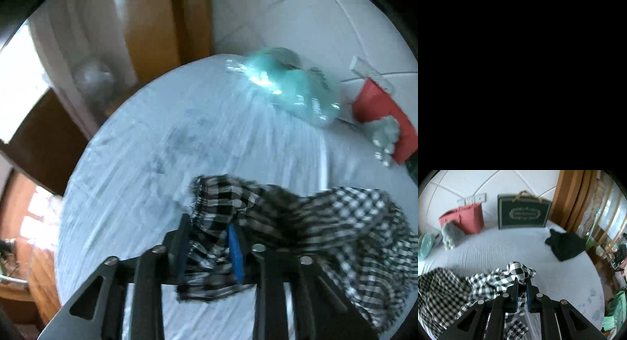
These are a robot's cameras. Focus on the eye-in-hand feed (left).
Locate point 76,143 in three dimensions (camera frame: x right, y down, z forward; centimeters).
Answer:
(-105.9, -25.3, 93.9)

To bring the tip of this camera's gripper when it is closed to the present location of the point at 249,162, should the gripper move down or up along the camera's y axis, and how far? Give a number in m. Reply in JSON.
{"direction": "up", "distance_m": 0.057}

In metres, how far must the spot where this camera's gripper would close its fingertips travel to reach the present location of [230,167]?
0.145

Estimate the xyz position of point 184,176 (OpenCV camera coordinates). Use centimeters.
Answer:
(-4.1, 0.3, 26.3)

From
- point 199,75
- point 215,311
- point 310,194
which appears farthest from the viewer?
point 199,75

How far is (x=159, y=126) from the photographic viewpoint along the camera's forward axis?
320 millimetres

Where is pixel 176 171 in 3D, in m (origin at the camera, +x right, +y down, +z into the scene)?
(-0.056, -0.006, 0.269)

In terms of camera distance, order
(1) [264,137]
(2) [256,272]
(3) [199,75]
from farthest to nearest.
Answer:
(3) [199,75] > (1) [264,137] > (2) [256,272]

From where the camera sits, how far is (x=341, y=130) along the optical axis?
30.9 cm

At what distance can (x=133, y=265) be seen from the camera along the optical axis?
6.7 centimetres

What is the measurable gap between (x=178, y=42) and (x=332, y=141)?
2.158ft

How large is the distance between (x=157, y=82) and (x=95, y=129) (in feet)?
3.208

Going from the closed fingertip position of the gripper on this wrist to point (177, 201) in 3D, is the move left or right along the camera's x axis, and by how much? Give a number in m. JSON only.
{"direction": "left", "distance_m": 0.049}

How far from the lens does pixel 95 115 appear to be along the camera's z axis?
97.4cm

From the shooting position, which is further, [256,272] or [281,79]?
[281,79]

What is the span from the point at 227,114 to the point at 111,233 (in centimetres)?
32.3

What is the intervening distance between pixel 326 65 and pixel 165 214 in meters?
0.833

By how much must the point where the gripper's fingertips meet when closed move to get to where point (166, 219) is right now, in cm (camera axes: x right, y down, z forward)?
(-6.4, 3.3, 10.1)

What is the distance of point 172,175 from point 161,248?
197 mm

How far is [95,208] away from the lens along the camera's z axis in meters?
0.241

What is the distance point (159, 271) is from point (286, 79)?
35.7cm

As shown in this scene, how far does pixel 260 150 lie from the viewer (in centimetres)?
27.7

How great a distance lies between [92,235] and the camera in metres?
0.217

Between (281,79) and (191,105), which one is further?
(191,105)

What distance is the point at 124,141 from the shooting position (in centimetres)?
30.8

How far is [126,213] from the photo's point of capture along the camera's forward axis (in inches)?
9.32

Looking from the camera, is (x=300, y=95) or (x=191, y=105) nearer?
(x=300, y=95)
